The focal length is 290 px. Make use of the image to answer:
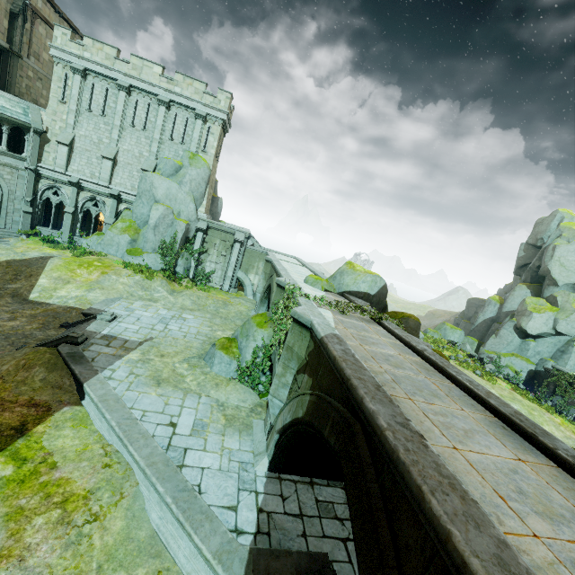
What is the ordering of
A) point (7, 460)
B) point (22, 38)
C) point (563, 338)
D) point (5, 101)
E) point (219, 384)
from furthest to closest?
1. point (563, 338)
2. point (22, 38)
3. point (5, 101)
4. point (219, 384)
5. point (7, 460)

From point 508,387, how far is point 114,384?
3083 centimetres

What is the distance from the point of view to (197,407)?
10914mm

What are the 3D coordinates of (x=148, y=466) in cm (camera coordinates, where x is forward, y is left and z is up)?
(794, 383, -495)

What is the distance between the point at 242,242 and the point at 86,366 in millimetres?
17499

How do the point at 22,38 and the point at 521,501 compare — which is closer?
the point at 521,501

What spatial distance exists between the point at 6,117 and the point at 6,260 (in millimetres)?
12052

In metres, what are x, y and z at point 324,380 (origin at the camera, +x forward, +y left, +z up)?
(6.75, -0.88, -2.18)

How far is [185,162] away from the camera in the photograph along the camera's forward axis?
24.9m

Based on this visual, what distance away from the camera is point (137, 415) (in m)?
9.64

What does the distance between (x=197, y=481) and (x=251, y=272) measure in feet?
70.6

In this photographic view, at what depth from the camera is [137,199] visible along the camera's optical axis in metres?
24.9

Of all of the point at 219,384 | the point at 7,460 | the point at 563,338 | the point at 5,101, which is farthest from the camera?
the point at 563,338

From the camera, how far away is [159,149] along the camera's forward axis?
82.3ft

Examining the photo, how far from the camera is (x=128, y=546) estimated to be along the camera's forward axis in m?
6.91

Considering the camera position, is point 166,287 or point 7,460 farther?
point 166,287

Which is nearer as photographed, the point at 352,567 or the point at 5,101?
the point at 352,567

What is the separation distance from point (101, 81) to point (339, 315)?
27715mm

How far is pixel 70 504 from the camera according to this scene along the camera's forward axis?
737 cm

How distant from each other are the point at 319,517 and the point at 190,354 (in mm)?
9295

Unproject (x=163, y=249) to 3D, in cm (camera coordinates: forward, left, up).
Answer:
(2430, 1044, 323)

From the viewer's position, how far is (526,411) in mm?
23125

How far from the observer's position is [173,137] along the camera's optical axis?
25.1m
